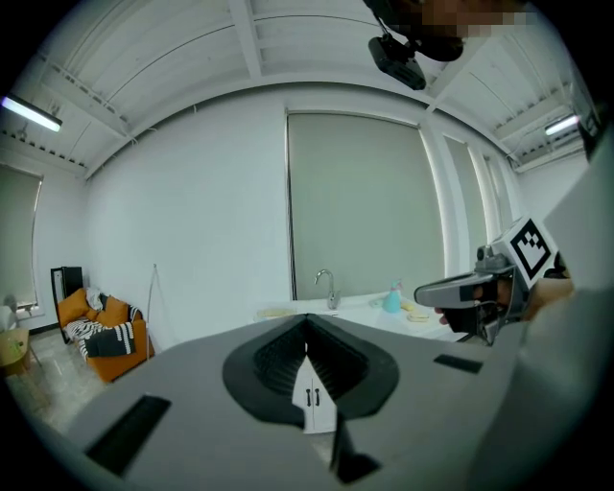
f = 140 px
Prompt: How much distance separates the camera from pixel (177, 216), in centimeters?
Response: 94.4 cm

Prompt: distance pixel (320, 181) and pixel (347, 317)
Use centimeters.
Response: 105.4 cm

Prompt: Which is the closer of the two, pixel (216, 222) or pixel (347, 317)?
Response: pixel (347, 317)

Prompt: is pixel (240, 283) closer than 200 cm to the camera
Response: yes

